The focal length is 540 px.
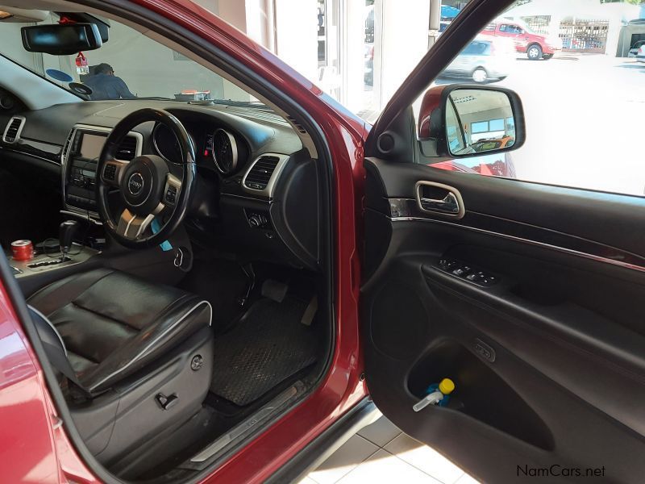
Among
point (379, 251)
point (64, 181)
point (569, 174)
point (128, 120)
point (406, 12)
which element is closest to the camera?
point (569, 174)

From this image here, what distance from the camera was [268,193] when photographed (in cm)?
169

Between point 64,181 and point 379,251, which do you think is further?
point 64,181

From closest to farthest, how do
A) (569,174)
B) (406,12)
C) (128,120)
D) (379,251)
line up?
(569,174) → (379,251) → (128,120) → (406,12)

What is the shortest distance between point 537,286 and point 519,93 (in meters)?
0.48

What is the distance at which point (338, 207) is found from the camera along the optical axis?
1.52m

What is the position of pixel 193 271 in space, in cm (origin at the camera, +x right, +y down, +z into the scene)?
(-56, 13, 232)

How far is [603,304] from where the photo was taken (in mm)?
1076

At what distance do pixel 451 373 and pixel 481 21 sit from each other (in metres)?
0.85

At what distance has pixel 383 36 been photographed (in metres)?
6.48

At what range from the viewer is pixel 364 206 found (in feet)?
5.04

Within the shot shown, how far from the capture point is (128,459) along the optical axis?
4.56 ft

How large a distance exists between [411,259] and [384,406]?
1.48 feet

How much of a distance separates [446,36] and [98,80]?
2697 millimetres

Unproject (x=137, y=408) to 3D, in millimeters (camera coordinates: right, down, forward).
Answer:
(-464, 418, 1343)

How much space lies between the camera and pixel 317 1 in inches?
219

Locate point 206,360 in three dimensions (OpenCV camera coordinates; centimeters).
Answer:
(-33, 34, 153)

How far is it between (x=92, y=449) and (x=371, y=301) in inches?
31.4

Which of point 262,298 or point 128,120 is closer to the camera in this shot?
point 128,120

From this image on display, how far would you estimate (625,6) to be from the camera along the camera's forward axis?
43.1 inches

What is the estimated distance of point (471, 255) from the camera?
133 centimetres

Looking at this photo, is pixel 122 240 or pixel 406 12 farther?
pixel 406 12

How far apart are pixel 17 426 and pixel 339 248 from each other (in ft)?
3.05
